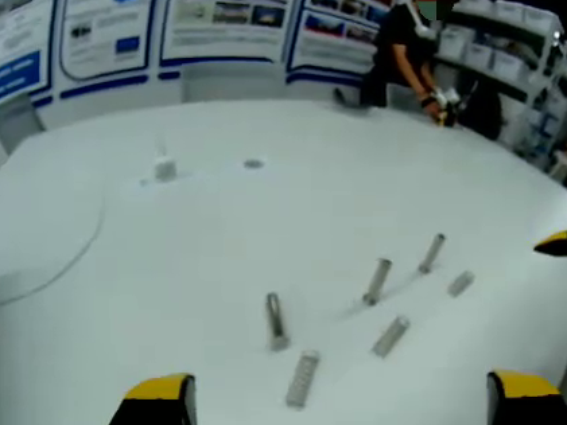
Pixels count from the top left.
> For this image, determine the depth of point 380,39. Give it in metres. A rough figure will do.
1.27 metres
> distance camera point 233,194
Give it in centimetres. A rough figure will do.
45 centimetres
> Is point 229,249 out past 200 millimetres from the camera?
yes
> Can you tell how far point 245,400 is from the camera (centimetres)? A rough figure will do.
19 centimetres
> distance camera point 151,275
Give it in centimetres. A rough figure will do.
29 centimetres
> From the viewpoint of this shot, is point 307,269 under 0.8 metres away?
yes
